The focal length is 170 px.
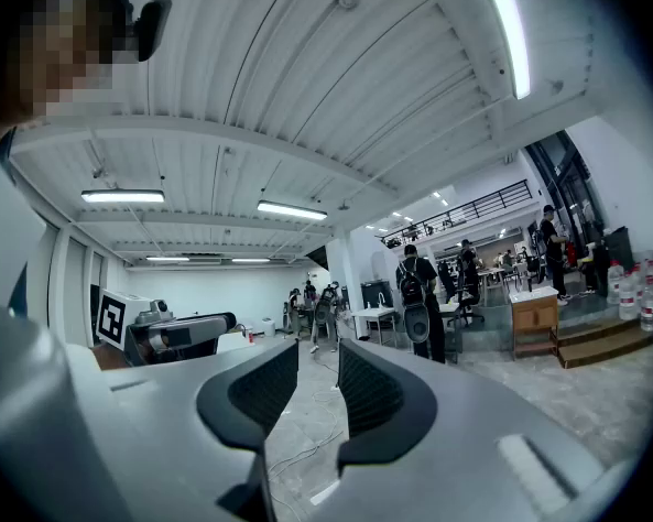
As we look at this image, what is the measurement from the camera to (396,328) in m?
3.19

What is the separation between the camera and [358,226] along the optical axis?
3725mm

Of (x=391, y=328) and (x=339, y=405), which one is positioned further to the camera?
(x=391, y=328)

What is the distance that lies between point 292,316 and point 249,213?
3.22m

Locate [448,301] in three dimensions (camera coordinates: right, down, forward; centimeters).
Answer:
(214.5, 69.4, 252.9)

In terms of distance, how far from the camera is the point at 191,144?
49.22 inches

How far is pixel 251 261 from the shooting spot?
514.3cm

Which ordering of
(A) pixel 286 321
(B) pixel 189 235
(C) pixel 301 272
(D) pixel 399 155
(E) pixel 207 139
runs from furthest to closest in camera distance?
(C) pixel 301 272
(A) pixel 286 321
(B) pixel 189 235
(D) pixel 399 155
(E) pixel 207 139

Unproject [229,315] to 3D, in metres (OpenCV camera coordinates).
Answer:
(-0.136, 0.077, 0.207)

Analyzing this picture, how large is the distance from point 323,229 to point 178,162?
3281 millimetres

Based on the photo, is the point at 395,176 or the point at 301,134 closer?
the point at 301,134

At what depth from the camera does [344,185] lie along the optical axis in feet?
8.47

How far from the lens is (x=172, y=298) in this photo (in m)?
3.99

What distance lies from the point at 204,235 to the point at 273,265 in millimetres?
2419

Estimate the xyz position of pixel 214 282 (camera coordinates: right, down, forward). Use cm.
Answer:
(-363.8, 69.4, 473.5)

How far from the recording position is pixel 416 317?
1.83 metres

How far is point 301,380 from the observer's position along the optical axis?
2.22m

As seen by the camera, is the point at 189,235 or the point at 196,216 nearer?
the point at 196,216

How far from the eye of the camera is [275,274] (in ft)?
18.60

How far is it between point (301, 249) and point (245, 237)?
1827 millimetres

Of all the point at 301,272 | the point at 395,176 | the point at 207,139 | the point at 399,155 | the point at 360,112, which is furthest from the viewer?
the point at 301,272

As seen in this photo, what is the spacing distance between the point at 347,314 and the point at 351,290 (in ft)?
1.84

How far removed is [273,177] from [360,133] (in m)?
1.27
